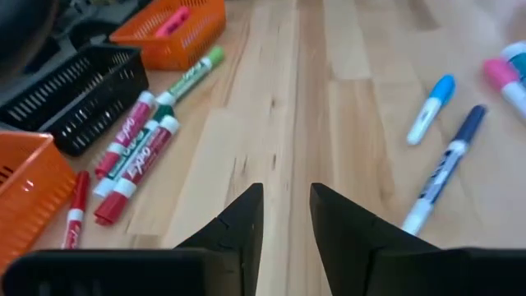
<question>Would the NumPy slice img[:, img.shape[1] // 2:] include the orange bin at (173,53)?</question>
<answer>no</answer>
<question>Starting at the middle of the photo, does the path to the orange bin at (173,53) head towards or away from the right border?</question>
<answer>away from</answer>
